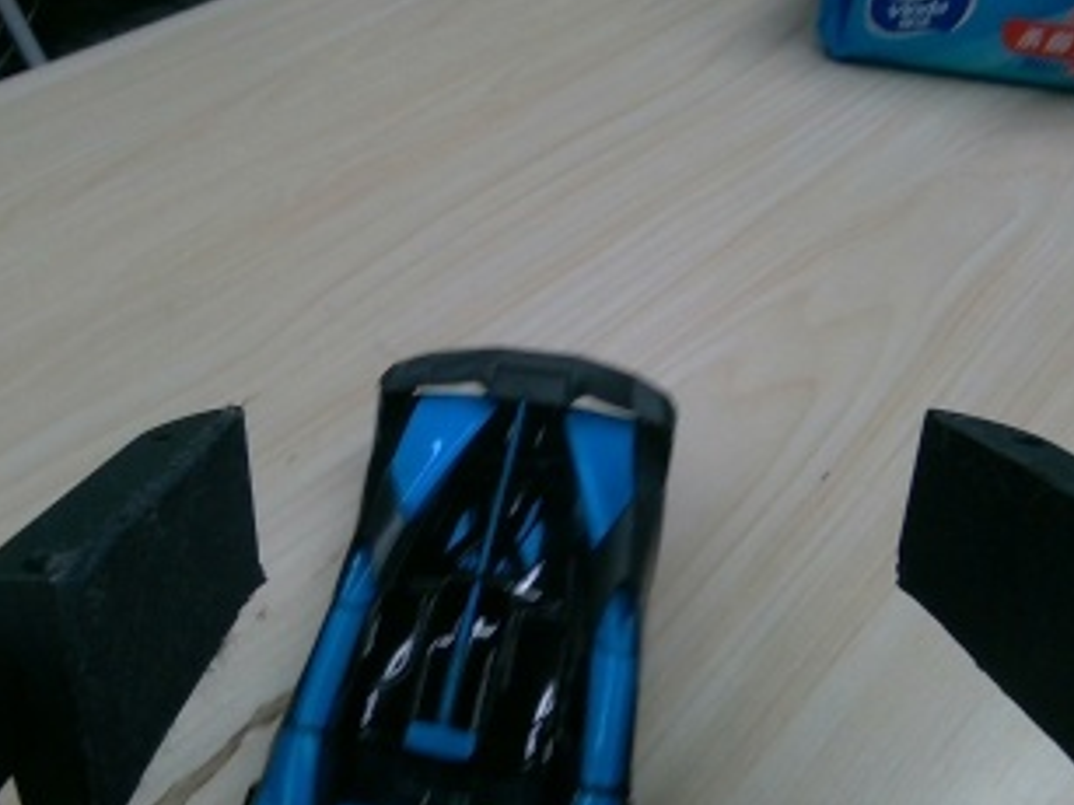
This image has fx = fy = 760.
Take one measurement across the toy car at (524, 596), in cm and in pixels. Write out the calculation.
True size ~ 6.0 cm
Opposite edges: (340, 575), (643, 611)
Size in the image = sqrt((643 - 340)**2 + (611 - 575)**2) = 305 px
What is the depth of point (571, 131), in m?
0.300
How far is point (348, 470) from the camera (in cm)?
20.2
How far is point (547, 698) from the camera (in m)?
0.134
